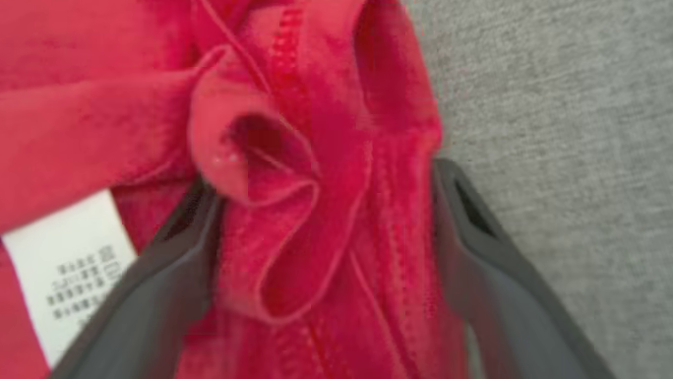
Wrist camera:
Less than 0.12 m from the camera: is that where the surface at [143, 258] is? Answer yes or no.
Yes.
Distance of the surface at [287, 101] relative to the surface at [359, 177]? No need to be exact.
0.02 m.
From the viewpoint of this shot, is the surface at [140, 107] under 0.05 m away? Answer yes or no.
No.
